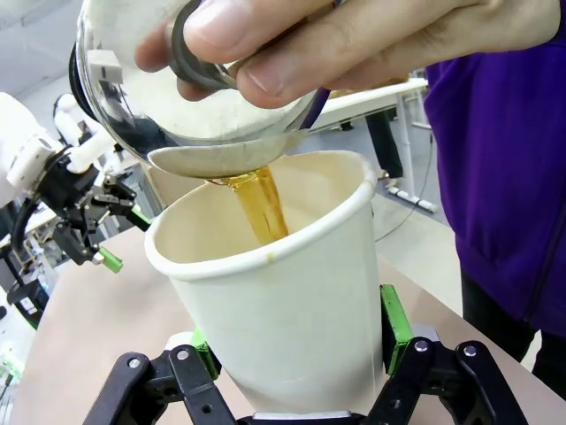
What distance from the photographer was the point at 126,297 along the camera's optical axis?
0.505 metres

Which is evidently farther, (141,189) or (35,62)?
(35,62)

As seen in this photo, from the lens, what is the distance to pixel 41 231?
181.3 cm

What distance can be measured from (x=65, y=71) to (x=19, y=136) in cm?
650.2

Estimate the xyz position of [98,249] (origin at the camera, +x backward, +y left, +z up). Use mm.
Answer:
(-382, 245, -37)

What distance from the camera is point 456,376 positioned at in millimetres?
84

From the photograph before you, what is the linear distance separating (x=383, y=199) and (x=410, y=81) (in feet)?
3.190

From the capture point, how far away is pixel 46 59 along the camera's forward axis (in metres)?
3.524

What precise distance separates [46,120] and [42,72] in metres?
1.089

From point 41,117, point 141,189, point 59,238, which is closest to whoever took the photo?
point 59,238

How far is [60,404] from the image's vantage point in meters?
0.308

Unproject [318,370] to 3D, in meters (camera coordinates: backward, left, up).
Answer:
(-0.095, -0.011, -0.048)

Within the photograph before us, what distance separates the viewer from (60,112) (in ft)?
5.306

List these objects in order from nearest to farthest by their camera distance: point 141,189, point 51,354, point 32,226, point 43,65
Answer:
1. point 51,354
2. point 32,226
3. point 141,189
4. point 43,65

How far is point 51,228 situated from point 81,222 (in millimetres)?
1955

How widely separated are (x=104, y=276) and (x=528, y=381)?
704mm

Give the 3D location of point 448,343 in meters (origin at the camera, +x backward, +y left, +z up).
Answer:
(-0.266, -0.159, -0.116)

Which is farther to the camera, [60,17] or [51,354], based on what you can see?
[60,17]

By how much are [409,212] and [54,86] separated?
20.613 feet

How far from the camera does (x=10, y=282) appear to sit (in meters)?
2.517

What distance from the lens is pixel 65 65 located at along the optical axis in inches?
173.00

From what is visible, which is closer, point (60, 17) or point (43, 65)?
point (60, 17)

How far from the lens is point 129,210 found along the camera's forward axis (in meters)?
0.453
